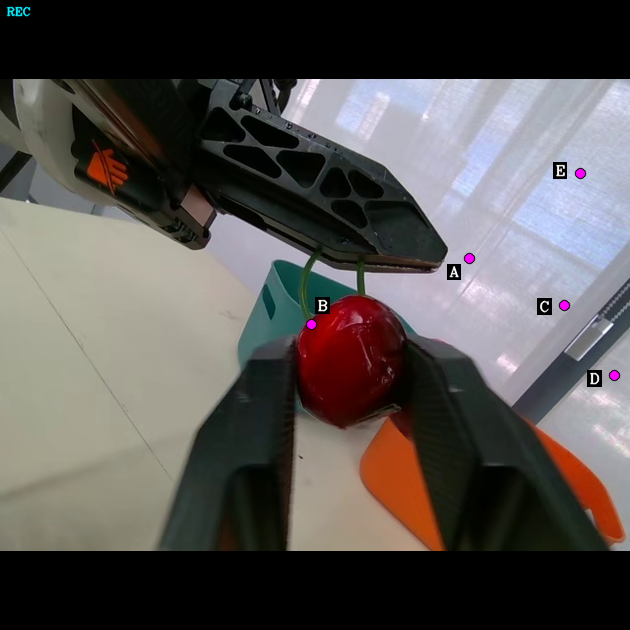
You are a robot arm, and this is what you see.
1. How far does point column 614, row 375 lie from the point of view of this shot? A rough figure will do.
The depth is 600 mm.
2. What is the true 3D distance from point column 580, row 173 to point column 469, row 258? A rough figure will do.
roughly 210 mm
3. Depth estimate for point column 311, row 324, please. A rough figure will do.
94 mm.
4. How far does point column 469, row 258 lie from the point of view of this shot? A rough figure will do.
Estimated at 699 mm.
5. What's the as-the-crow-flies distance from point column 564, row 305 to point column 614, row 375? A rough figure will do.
Around 131 mm, point to point.
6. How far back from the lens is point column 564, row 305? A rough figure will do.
It's about 630 mm away.
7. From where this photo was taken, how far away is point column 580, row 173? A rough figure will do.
It's 602 mm away.
